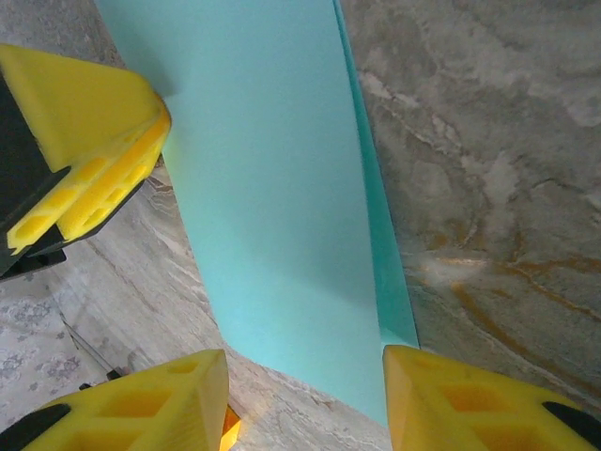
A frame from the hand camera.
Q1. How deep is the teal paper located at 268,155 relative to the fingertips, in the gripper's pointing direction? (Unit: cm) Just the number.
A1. 3.7

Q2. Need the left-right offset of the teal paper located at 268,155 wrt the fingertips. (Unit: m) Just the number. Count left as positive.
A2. +0.011

